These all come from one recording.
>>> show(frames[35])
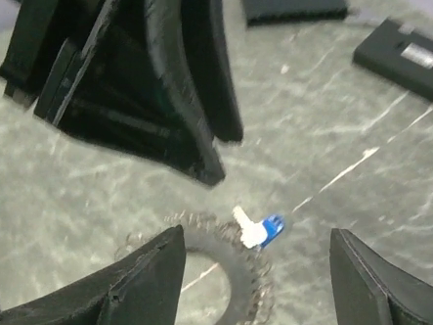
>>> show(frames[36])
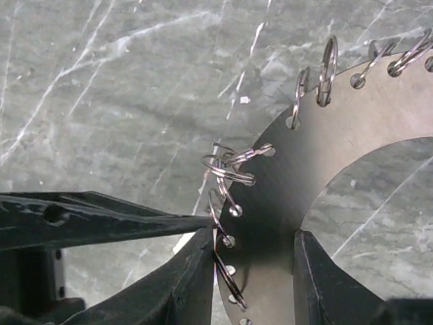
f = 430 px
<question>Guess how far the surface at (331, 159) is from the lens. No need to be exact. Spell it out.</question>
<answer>one hundred thirty millimetres</answer>
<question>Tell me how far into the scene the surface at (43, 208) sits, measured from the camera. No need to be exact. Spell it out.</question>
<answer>one hundred eighty millimetres</answer>
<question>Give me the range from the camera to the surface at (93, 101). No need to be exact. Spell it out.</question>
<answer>three hundred ninety-eight millimetres</answer>
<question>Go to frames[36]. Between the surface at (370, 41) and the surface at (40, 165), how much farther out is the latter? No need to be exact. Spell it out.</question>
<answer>one hundred millimetres</answer>
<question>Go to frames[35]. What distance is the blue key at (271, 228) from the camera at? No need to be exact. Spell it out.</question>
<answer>four hundred fifty-one millimetres</answer>
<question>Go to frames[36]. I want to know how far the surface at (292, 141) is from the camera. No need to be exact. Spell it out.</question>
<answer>one hundred thirty millimetres</answer>
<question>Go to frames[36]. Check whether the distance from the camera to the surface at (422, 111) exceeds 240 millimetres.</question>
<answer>no</answer>
